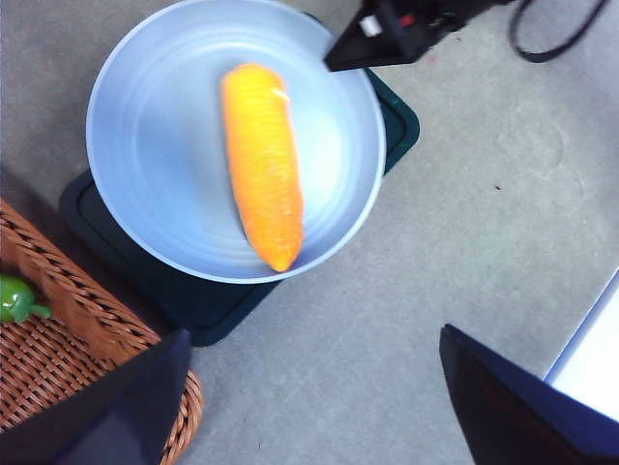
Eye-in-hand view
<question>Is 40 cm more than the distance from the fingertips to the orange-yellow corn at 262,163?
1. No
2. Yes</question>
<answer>2</answer>
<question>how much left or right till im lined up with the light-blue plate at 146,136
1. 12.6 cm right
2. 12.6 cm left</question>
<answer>2</answer>
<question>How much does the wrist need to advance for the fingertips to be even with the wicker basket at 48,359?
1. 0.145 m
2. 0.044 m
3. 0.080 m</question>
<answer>1</answer>
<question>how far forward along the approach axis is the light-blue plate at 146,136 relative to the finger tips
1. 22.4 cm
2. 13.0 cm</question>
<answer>1</answer>
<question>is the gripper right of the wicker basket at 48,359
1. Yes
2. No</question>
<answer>1</answer>
